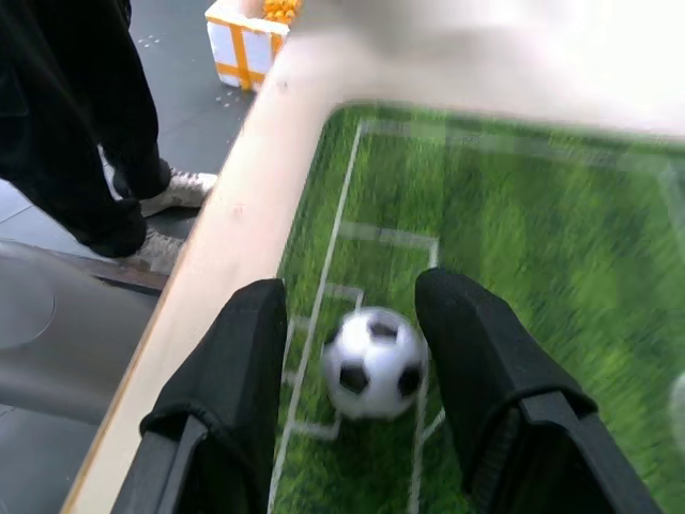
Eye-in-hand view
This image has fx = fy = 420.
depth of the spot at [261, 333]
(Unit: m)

0.072 metres

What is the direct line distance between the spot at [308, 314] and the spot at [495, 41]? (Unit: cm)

16.3 centimetres

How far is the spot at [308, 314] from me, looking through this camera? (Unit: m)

0.119 metres

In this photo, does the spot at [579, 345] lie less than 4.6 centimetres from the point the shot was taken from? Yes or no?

No

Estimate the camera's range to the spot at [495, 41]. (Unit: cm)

19.7 centimetres

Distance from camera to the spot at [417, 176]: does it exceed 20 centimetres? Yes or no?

No

